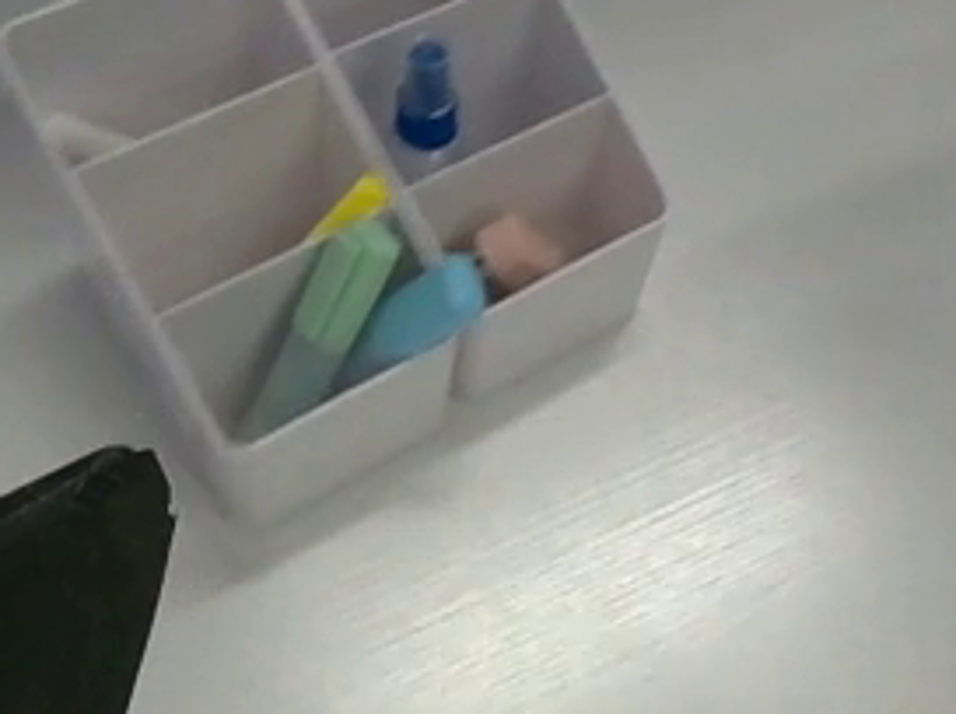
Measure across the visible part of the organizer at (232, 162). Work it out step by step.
Physical span: about 20.1 cm
Edges: (107, 289), (583, 44)
Span in the image = sqrt((583 - 107)^2 + (289 - 44)^2) = 535 px
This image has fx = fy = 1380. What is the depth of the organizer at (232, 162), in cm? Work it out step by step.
Distance = focal length * physical span / span in the image = 1380 * 20.1 / 535 = 51.8 cm
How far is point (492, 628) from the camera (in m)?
0.50
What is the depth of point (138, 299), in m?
0.45
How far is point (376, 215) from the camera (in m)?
0.47
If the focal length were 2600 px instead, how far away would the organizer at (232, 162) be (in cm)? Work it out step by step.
Distance = focal length * physical span / span in the image = 2600 * 20.1 / 535 = 97.7 cm
